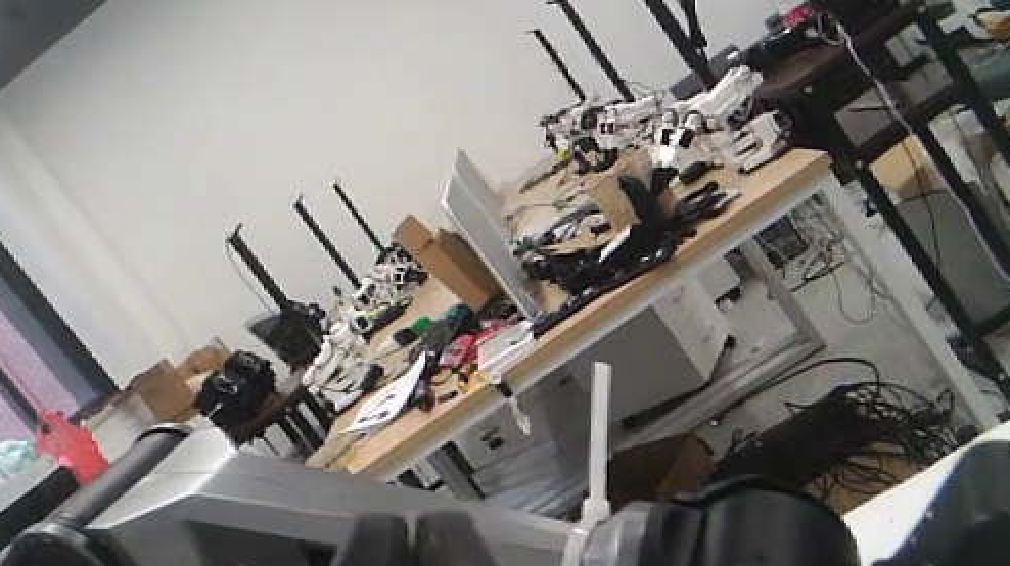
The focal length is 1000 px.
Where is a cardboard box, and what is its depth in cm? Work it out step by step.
Location: (446, 256)
Endpoints: (407, 218), (488, 299)
Size in pixels = sqrt((488 - 407)^2 + (299 - 218)^2) = 115 px
Physical size: about 27.4 cm
Distance from the camera = focal length * physical size / size in pixels = 1000 * 27.4 / 115 = 238.3 cm
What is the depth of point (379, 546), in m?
0.107
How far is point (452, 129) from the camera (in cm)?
504.0
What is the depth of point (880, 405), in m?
2.090
